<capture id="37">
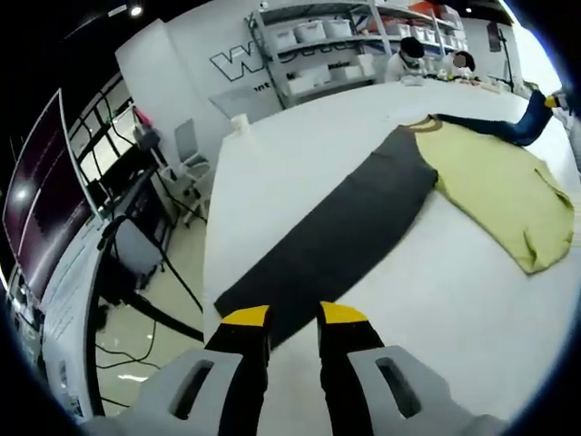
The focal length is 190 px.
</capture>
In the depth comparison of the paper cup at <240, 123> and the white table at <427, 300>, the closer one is the white table.
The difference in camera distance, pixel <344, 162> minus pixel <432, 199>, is 12.1 cm.
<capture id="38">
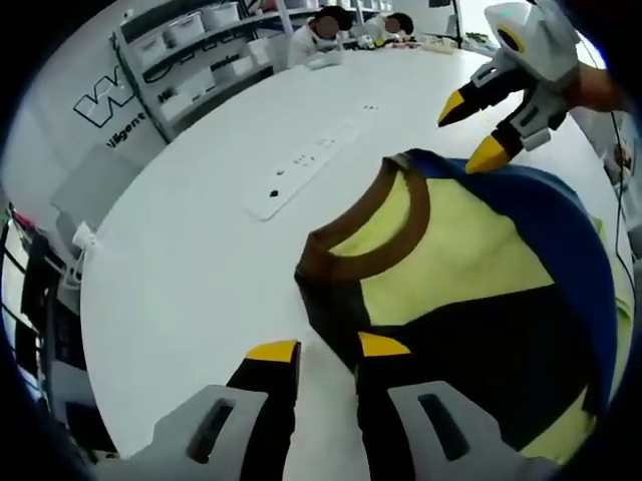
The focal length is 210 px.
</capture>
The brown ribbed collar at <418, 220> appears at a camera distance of 16.3 cm.
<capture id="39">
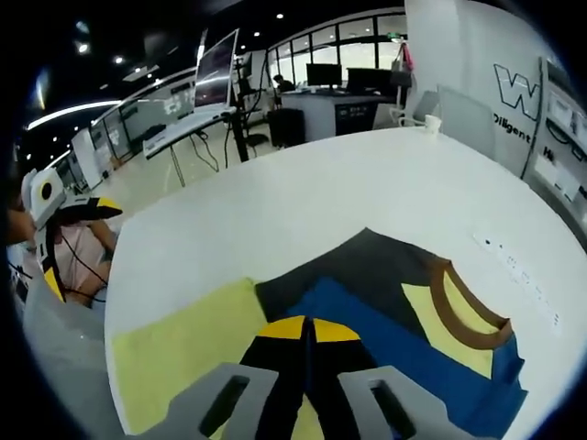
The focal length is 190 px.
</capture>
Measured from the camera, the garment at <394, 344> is 13.8 cm away.
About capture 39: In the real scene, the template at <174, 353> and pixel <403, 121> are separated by 236.0 cm, point to point.
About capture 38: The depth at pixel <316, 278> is 15.0 cm.
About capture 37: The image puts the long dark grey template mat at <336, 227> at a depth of 21.7 cm.
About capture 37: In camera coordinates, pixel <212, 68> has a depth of 171.1 cm.
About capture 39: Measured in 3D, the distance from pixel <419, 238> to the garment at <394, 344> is 14.7 cm.
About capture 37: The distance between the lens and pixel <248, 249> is 24.1 cm.
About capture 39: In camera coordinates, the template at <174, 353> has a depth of 13.7 cm.
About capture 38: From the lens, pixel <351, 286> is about 14.5 cm away.
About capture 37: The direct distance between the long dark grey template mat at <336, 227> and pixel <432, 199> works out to 13.0 cm.
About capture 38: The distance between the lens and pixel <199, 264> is 19.2 cm.
